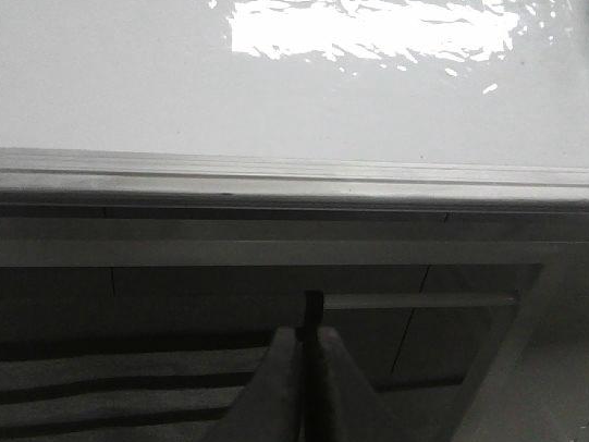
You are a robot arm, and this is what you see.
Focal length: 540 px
From where the picture was taken, the spot at pixel [332, 83] is about 10.0 in away.
The estimated depth of the spot at pixel [448, 207] from the camera is 9.9 in.
From where the picture was taken, the spot at pixel [534, 23] is about 10.8 in away.
Measured from the camera, the spot at pixel [502, 185] is 10.1 in away.
